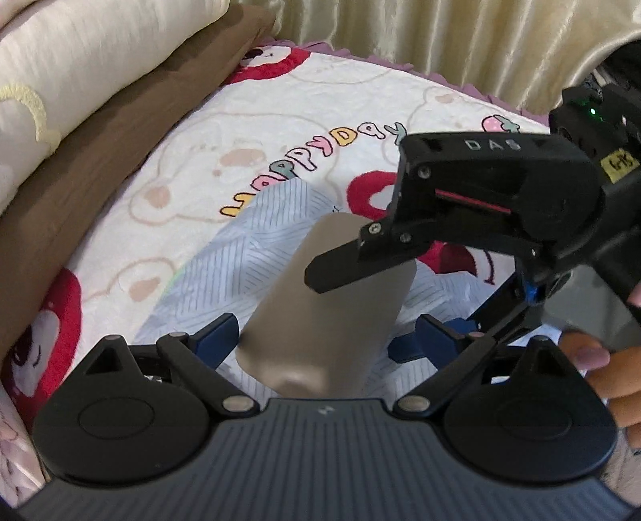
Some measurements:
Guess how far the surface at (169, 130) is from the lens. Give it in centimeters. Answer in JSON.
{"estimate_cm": 34.2}

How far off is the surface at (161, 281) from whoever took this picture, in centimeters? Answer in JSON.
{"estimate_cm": 24.7}

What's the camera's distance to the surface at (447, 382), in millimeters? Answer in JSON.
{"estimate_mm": 67}

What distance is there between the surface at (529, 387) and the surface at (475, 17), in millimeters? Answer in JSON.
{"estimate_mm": 749}

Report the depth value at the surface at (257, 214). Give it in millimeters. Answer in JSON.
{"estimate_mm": 267}

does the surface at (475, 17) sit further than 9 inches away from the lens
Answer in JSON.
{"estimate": true}

